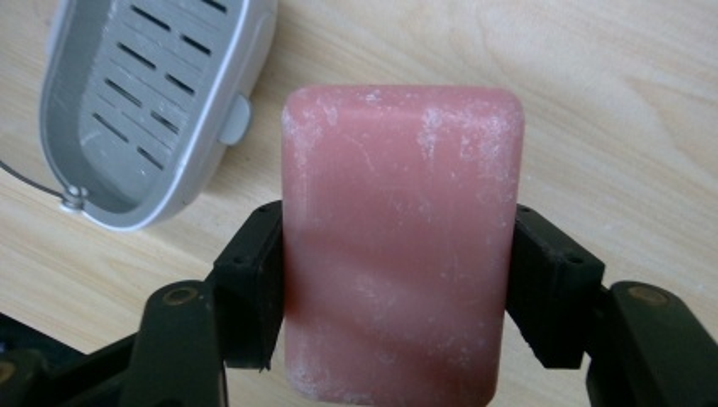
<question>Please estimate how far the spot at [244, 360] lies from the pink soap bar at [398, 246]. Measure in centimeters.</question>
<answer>3.8 centimetres</answer>
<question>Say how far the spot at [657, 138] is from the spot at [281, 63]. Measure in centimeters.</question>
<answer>17.4 centimetres</answer>
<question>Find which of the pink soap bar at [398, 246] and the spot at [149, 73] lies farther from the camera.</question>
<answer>The spot at [149, 73]</answer>
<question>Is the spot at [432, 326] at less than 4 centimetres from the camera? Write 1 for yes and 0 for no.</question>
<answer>0</answer>
